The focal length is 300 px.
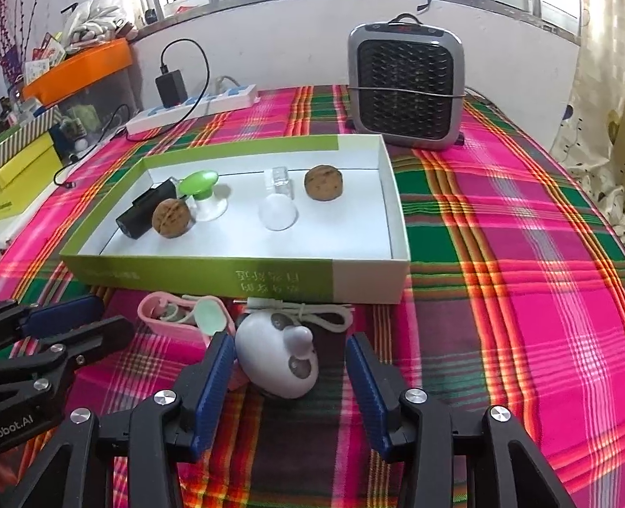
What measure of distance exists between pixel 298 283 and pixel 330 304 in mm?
24

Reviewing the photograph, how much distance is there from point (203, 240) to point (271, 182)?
2.60 inches

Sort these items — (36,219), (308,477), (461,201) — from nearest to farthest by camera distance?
(308,477) → (461,201) → (36,219)

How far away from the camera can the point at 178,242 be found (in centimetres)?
21.1

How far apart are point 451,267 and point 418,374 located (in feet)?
0.252

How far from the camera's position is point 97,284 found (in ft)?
0.595

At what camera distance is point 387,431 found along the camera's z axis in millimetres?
69

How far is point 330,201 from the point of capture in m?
0.226

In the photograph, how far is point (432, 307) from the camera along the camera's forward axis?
0.513ft

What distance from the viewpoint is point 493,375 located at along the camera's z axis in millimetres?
123

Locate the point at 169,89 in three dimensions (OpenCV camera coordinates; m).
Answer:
(-0.247, -0.298, 0.426)

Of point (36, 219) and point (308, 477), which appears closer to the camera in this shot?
point (308, 477)

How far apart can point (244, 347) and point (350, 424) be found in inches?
2.35

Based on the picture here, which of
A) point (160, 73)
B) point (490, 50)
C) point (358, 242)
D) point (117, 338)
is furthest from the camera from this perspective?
point (160, 73)

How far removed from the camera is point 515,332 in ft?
0.450

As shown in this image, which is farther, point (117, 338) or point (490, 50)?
point (490, 50)

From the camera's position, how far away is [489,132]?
0.332 metres

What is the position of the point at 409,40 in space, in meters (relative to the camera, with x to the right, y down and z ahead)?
(0.092, -0.194, 0.207)

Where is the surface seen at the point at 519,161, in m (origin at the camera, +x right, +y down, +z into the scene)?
(0.243, -0.109, 0.272)

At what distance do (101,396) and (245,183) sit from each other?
0.207m

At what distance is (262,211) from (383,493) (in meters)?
0.181

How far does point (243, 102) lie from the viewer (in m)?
0.432

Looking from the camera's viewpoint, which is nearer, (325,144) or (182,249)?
(182,249)
